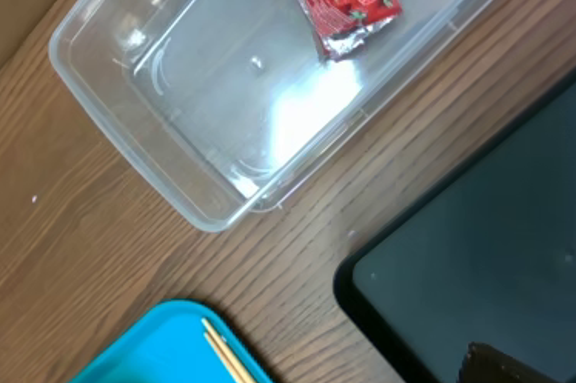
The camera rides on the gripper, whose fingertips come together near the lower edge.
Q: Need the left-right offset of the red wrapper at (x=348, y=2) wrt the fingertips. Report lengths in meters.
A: 0.094 meters right
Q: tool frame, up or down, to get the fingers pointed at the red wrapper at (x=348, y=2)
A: up
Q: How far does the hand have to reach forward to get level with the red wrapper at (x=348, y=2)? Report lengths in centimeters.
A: 31.2 centimeters
